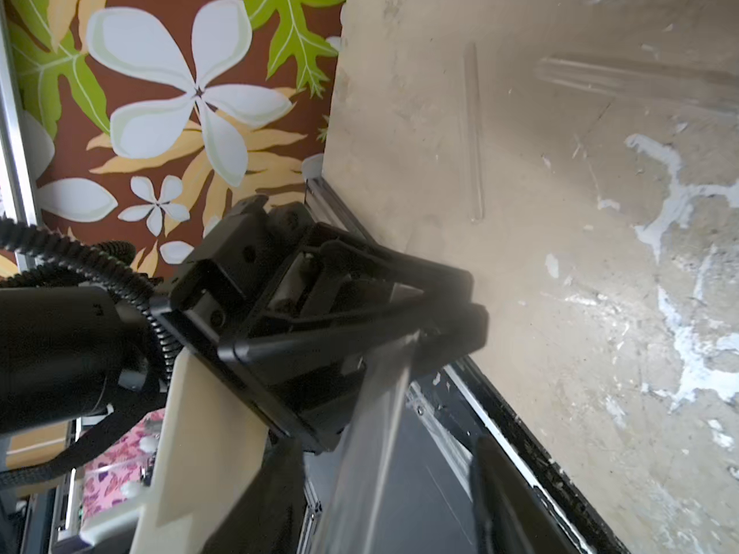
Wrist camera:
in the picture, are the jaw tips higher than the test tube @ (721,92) No
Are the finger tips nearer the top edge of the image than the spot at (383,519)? Yes
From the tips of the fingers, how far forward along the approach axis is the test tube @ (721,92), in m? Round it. 0.15 meters
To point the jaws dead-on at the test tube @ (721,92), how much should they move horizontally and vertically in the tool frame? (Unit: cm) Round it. Right: 18 centimeters, up: 6 centimeters
